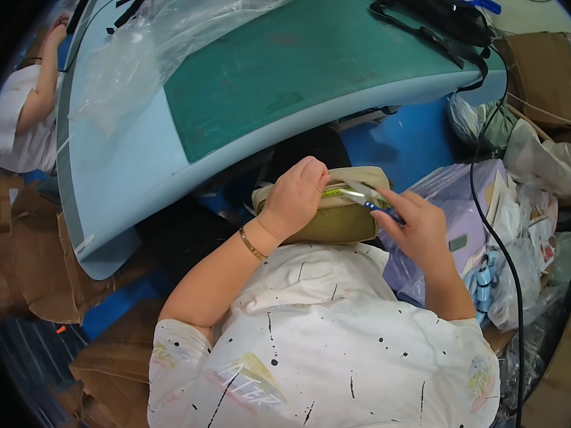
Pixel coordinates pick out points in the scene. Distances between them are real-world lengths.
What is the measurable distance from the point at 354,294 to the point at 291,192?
15.8 cm

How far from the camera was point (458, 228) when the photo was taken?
544mm

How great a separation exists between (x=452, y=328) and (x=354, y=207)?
24.0 cm

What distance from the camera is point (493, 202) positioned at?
0.570m

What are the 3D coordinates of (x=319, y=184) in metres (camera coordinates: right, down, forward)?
(0.046, -0.040, 0.291)

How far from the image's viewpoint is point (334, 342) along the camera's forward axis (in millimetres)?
197

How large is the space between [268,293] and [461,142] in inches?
51.74

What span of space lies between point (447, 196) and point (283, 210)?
2.569 feet

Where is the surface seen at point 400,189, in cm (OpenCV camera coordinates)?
(59.8, -13.7, 102.9)

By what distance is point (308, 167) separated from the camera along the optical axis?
0.907 ft

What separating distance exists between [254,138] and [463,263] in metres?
0.760

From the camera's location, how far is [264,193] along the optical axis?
345 mm

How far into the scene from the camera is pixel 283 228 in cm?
28.6

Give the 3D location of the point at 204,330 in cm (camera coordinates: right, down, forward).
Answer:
(-12.2, 16.5, 26.8)

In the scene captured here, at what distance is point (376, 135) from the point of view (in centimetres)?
101.8

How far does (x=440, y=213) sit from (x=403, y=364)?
0.666 ft

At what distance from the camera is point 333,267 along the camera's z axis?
340 mm

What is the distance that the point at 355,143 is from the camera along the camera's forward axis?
1.029m
